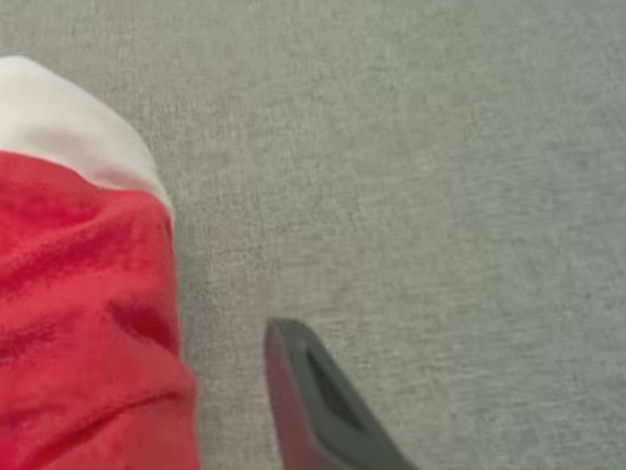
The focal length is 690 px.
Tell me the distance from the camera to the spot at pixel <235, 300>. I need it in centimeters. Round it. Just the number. 18
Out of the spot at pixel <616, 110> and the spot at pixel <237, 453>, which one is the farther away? spot at pixel <616, 110>
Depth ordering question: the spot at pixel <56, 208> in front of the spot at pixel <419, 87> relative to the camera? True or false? true
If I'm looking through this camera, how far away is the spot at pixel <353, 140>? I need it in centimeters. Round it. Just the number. 22
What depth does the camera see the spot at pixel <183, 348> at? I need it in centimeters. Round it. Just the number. 17
